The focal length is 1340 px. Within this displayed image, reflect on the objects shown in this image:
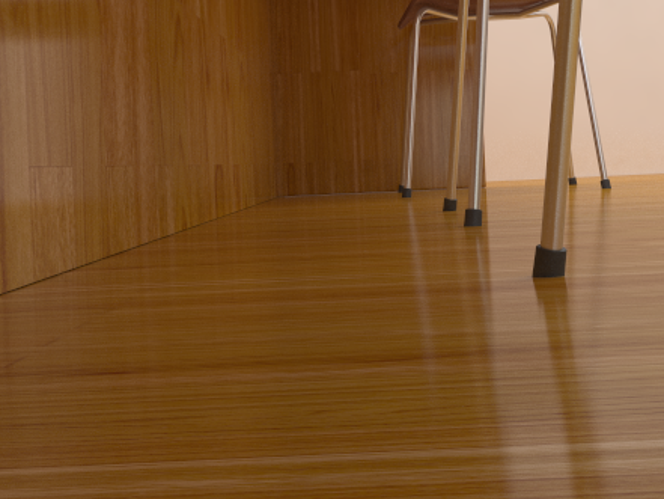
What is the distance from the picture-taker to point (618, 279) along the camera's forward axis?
0.68 m

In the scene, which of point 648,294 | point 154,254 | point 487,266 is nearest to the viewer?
point 648,294

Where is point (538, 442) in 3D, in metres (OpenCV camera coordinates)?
(0.05, 0.04, 0.31)

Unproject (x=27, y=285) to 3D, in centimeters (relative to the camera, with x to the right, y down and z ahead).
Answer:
(-18, 2, 82)

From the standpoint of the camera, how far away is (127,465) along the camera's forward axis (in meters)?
0.31

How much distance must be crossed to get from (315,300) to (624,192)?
1559 mm

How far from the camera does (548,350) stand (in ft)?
1.47

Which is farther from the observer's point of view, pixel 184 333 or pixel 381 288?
pixel 381 288

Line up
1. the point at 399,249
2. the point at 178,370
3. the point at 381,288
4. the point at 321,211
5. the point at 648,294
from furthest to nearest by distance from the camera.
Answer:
the point at 321,211 → the point at 399,249 → the point at 381,288 → the point at 648,294 → the point at 178,370

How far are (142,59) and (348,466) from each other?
1.00 meters

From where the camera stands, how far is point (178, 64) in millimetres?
1481

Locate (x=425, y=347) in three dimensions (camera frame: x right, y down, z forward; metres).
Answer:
(0.03, 0.03, 0.47)

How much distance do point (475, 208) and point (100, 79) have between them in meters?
0.40

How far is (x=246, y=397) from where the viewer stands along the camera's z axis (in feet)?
1.27

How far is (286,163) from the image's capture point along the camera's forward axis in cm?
289

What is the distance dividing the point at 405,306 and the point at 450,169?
3.55 feet

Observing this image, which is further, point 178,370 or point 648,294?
point 648,294

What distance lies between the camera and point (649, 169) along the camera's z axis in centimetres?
363

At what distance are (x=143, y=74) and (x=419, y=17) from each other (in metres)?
1.25

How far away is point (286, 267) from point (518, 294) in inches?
10.5

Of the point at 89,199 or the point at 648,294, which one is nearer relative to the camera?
the point at 648,294

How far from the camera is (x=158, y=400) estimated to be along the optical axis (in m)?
0.39

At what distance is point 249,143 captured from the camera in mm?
2278
